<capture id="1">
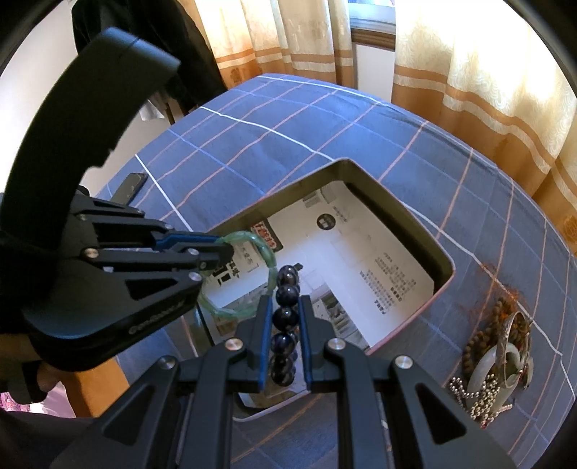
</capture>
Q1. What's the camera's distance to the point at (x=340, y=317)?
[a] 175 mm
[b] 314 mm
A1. a

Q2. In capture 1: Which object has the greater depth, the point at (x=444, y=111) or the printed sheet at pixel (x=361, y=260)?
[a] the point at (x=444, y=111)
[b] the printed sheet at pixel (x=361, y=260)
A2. a

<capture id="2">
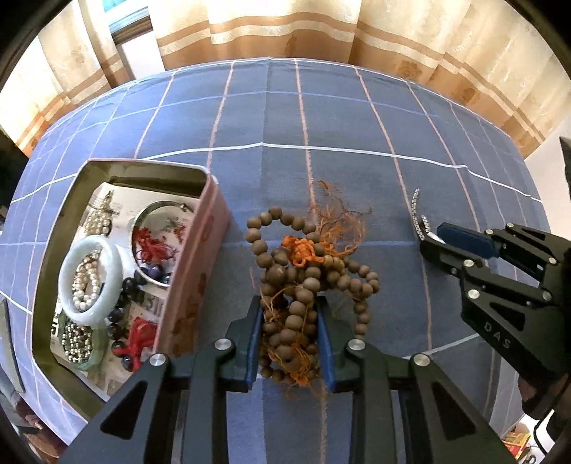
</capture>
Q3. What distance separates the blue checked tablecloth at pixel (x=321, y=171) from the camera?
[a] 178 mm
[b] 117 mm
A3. a

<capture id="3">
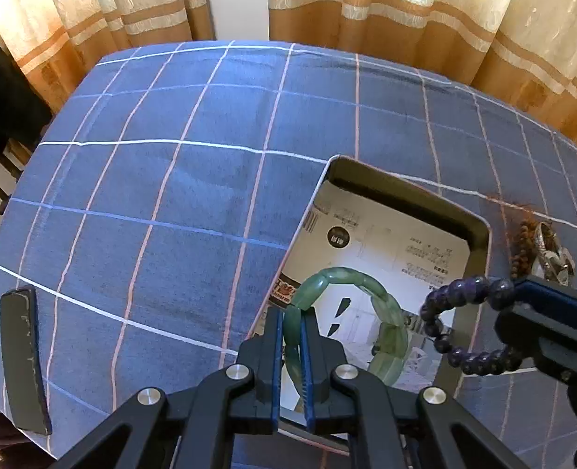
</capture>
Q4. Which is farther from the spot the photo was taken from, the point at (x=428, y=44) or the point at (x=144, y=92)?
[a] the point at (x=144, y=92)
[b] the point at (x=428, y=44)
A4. b

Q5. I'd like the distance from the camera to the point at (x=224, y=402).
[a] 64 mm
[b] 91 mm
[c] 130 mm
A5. a

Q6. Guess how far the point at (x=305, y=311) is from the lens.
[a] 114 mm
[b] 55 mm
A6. a

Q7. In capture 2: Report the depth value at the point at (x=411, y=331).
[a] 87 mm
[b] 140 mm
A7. b

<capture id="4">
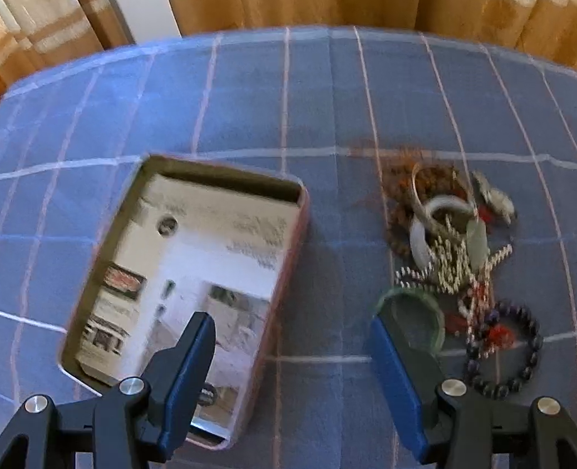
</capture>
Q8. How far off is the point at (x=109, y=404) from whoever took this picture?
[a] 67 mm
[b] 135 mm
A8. a

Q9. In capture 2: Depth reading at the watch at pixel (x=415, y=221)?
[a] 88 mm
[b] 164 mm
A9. b

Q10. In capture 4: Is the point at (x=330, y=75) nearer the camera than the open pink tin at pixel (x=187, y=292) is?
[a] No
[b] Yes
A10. a

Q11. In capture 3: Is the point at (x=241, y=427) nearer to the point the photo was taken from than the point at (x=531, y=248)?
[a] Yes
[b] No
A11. a

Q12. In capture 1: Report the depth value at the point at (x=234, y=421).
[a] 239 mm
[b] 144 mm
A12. b

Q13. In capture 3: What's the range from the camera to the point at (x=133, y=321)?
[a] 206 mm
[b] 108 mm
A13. a

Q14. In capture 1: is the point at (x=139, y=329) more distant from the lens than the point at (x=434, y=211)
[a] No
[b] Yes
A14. a

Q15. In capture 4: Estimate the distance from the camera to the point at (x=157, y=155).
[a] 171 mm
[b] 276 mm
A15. b

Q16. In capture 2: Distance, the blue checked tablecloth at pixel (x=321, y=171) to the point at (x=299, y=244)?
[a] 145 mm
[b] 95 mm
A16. b

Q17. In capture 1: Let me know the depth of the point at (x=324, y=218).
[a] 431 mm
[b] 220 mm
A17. b

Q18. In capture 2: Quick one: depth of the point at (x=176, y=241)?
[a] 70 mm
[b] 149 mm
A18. b

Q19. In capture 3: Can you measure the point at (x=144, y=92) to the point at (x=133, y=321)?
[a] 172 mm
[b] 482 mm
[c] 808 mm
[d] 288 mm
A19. d

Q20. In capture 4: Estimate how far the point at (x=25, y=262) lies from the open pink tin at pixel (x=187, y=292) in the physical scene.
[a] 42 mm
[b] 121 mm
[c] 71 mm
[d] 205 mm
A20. d

